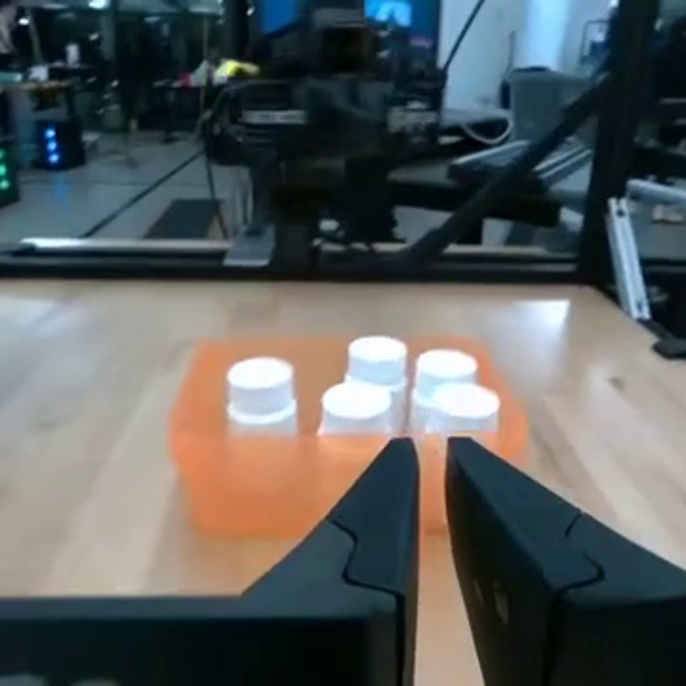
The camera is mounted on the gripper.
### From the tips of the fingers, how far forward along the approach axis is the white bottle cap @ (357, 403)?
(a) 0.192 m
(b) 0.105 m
(a) 0.192 m

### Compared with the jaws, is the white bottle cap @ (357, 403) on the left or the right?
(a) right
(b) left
(b) left

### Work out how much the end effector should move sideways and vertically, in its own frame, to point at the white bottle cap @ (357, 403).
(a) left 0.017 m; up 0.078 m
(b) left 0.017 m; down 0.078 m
(b) left 0.017 m; down 0.078 m

